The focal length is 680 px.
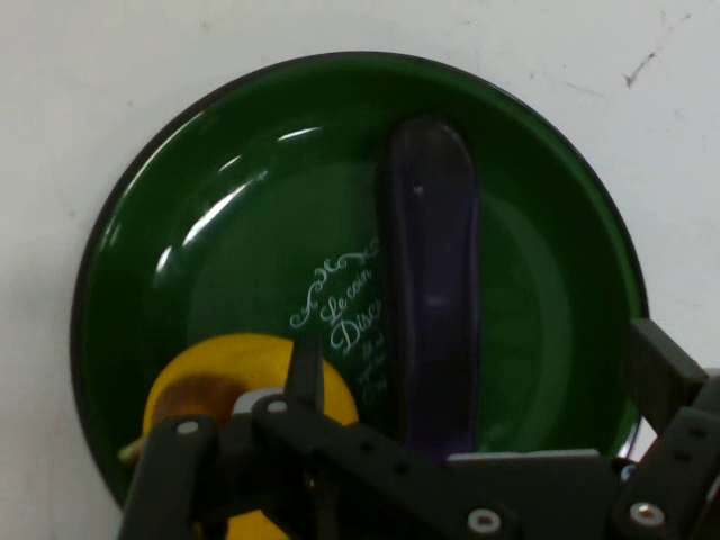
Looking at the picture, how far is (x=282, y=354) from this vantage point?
0.788 ft

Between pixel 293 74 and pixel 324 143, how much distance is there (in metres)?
0.033

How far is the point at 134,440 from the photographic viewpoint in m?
0.265

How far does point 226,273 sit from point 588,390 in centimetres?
15.8

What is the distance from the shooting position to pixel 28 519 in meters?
0.271

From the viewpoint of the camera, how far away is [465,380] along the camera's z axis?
0.254 metres

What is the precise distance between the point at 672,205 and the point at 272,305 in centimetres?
18.6

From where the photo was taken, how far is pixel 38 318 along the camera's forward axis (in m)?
0.290

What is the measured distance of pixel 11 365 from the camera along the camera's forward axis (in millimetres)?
285

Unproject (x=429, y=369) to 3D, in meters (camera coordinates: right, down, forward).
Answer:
(0.026, 0.038, 0.254)

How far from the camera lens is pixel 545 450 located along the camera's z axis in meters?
0.274

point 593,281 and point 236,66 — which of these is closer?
point 593,281

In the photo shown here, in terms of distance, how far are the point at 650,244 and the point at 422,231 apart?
11.3 cm

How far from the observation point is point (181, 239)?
0.963 feet

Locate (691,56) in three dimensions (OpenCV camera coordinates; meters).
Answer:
(0.159, -0.102, 0.330)

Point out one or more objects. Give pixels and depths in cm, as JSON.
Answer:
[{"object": "plate", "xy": [236, 224], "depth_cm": 30.0}, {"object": "yellow fruit", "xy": [215, 388], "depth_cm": 20.7}, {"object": "dark purple eggplant", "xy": [432, 282], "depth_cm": 26.2}]

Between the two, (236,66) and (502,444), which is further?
(236,66)
